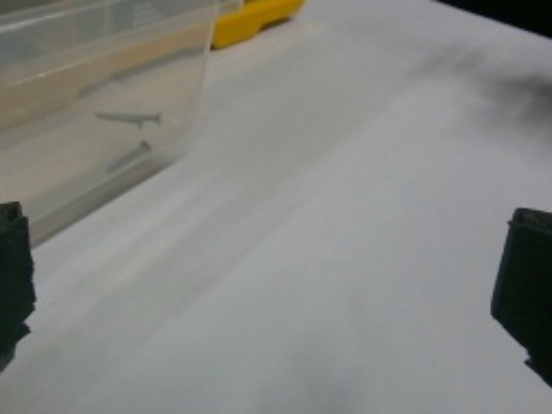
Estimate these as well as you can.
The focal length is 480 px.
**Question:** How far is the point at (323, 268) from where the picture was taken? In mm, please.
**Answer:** The point at (323, 268) sits about 216mm away.

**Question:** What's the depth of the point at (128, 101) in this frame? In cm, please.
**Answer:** 18.0cm.

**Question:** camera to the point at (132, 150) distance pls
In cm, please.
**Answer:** 20.1cm or so.

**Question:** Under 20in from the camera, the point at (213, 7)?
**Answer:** yes

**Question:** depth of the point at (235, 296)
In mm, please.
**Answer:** It's 192mm away.

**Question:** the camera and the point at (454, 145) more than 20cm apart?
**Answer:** yes

